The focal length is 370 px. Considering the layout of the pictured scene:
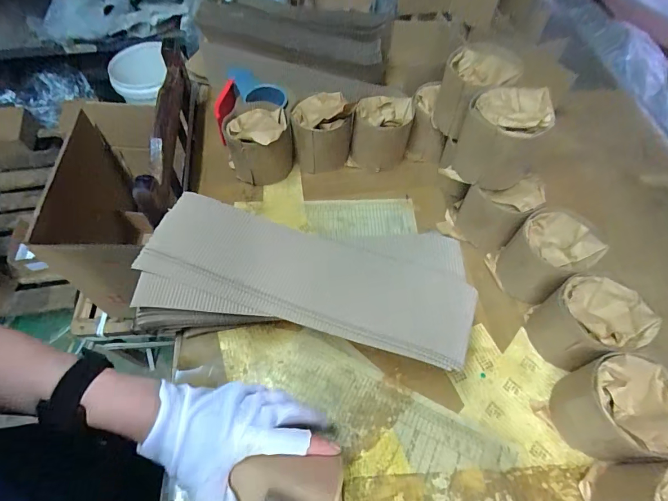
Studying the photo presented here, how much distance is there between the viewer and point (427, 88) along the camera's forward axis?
0.64 metres

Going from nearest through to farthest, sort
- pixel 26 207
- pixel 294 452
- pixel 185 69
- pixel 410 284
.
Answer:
pixel 294 452, pixel 410 284, pixel 185 69, pixel 26 207

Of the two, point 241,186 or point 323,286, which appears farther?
point 241,186

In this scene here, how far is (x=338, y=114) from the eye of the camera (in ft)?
1.94

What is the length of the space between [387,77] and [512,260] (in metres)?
0.51

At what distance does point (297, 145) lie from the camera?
0.63 meters

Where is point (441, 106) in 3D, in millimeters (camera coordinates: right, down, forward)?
(165, -222, 576)

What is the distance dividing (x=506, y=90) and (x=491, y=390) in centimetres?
38.6

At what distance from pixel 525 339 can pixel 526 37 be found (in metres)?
0.66

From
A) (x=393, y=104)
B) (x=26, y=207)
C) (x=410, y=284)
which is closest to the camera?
(x=410, y=284)

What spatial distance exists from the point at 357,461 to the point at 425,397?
0.365 feet

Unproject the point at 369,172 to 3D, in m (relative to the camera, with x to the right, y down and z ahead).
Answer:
(0.063, -0.139, 0.666)

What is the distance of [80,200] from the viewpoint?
3.451 feet

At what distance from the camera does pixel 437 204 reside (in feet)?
2.01

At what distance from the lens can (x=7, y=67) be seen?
185.5cm

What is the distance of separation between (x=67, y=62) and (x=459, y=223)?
2019 mm

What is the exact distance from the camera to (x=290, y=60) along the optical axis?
2.233 ft

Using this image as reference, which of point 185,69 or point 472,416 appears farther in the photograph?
point 185,69

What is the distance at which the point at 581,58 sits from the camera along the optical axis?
748mm

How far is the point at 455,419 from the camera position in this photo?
0.45m

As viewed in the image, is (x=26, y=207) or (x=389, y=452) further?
(x=26, y=207)

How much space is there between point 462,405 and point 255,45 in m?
0.74

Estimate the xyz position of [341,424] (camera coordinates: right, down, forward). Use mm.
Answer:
(9, 207, 443)
